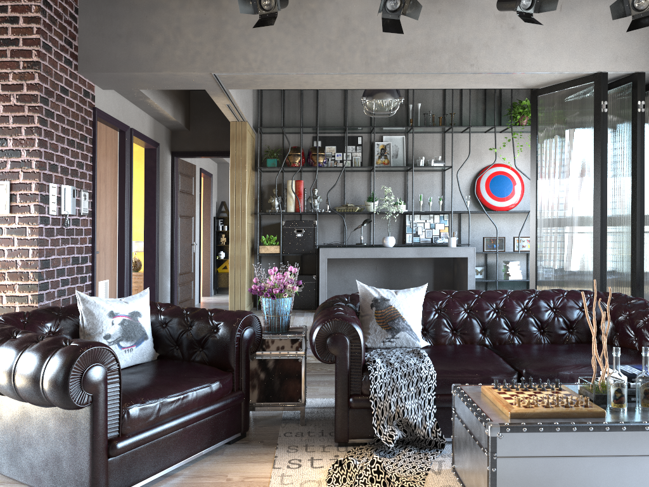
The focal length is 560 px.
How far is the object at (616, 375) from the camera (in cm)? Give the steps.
Endpoints: (617, 346), (617, 410)
True size ≈ 29.1 cm
Size in the image = 410 − 346 = 64 px
Depth = focal length × true size ÷ size in the image = 560 × 29.1 ÷ 64 = 254.6 cm
